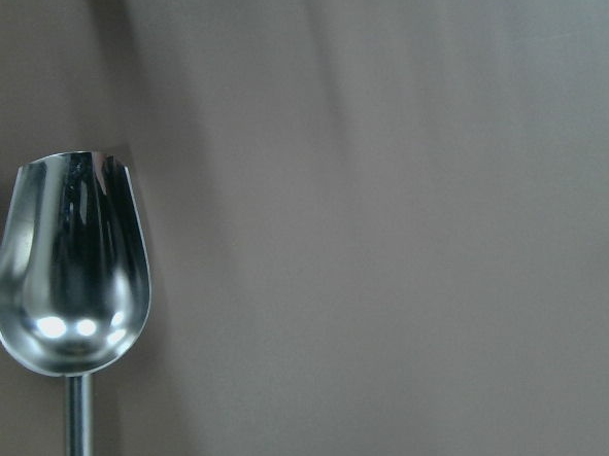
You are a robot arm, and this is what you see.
Estimate the distance between the camera and pixel (x=62, y=267). Give it in cm.
30.2

What's the distance to pixel (x=551, y=90) from the camera position? Give it in cm.
37.7

is pixel (x=523, y=427) further away than 20 centimetres from cam
Write 1 for yes and 0 for no.
1

Compute the depth of pixel (x=395, y=364) in camera coordinates. Give it in cm.
37.7

Which is the closer of the two, pixel (x=74, y=332) or pixel (x=428, y=352)?
pixel (x=74, y=332)

How far into the scene is pixel (x=519, y=211), counting from the camera? Give it in cm.
38.2

Next, the distance between pixel (x=62, y=267) and pixel (x=519, y=211). Give it in cm.
33.8

need distance pixel (x=551, y=90) to pixel (x=74, y=332)
Give it in cm.
39.0

